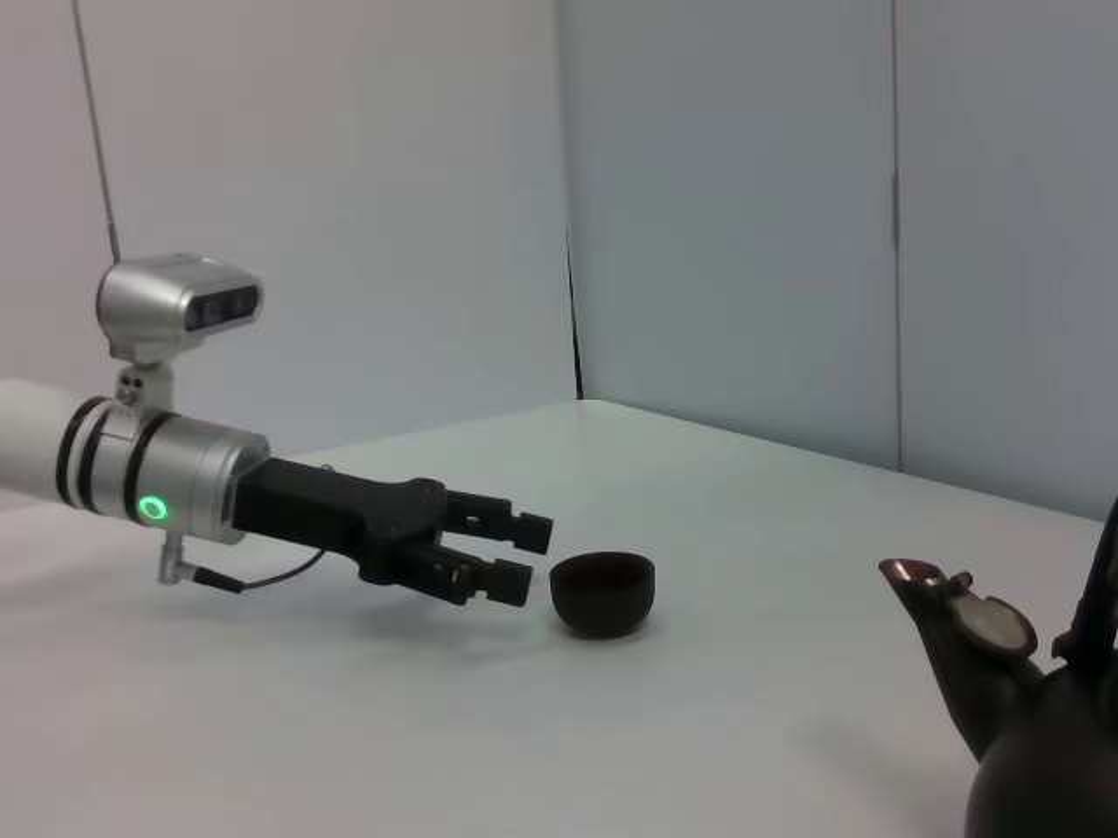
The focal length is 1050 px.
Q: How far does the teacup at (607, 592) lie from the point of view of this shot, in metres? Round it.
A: It's about 0.49 m away.
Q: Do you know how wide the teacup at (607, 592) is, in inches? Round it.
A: About 2 in.
